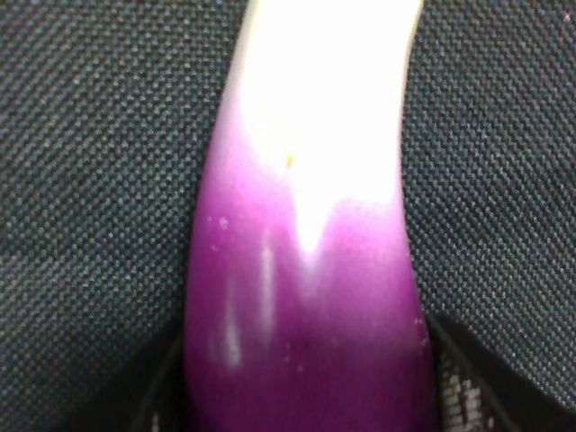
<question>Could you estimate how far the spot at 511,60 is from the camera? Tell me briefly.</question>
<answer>The distance from the camera to the spot at 511,60 is 12.3 centimetres.</answer>
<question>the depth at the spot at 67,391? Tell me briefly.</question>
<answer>In this image, the depth of the spot at 67,391 is roughly 12.8 centimetres.</answer>
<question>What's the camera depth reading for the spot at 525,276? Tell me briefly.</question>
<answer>From the viewpoint of this photo, the spot at 525,276 is 13.6 centimetres away.</answer>
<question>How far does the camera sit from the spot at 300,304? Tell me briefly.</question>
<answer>Measured from the camera, the spot at 300,304 is 8.6 centimetres away.</answer>
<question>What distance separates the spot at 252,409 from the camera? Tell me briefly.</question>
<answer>Measured from the camera, the spot at 252,409 is 8.6 centimetres away.</answer>
